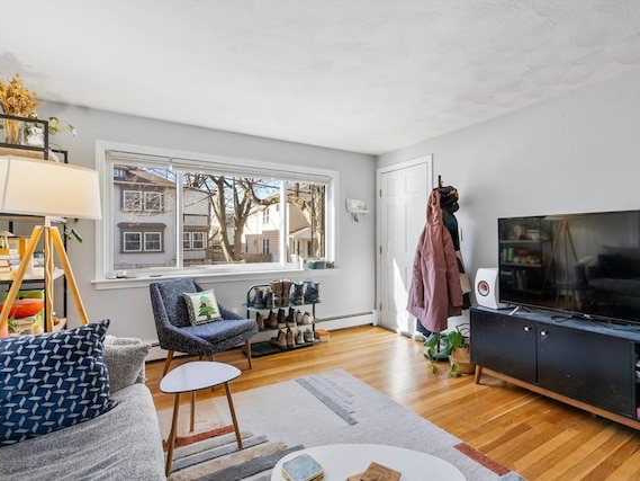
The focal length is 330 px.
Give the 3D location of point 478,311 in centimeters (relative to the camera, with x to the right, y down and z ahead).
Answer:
(129, 58, 275)

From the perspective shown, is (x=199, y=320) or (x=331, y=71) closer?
(x=331, y=71)

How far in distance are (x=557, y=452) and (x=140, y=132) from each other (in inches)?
153

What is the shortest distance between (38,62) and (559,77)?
3521 millimetres

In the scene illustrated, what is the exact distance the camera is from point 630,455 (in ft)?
6.02

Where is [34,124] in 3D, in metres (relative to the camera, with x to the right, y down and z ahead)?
(-1.79, -0.73, 2.08)

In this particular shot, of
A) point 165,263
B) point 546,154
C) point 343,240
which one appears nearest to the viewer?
point 546,154

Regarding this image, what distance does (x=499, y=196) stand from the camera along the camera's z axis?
3097 mm

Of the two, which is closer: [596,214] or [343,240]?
[596,214]

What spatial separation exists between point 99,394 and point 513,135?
346 cm

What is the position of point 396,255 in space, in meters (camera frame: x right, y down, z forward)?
(0.96, 0.18, 4.22)

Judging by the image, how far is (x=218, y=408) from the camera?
7.49 feet

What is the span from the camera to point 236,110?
2.97 m

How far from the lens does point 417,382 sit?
8.98 feet

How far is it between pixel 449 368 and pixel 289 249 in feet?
6.95

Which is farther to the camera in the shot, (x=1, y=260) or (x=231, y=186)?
(x=231, y=186)

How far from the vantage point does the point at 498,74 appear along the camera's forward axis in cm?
234

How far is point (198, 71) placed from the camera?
2.28 m

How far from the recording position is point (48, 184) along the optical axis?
5.69 ft

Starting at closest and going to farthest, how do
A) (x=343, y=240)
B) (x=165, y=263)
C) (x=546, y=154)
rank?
1. (x=546, y=154)
2. (x=165, y=263)
3. (x=343, y=240)

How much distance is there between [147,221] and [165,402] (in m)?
1.70

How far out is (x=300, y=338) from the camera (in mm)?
3591

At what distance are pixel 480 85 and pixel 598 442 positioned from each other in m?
2.40
